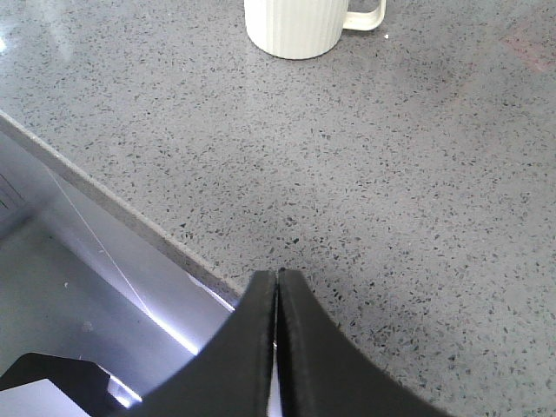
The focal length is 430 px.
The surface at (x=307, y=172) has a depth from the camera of 27 cm.
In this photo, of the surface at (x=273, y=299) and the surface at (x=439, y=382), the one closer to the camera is the surface at (x=273, y=299).
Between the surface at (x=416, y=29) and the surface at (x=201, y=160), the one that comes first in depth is the surface at (x=201, y=160).
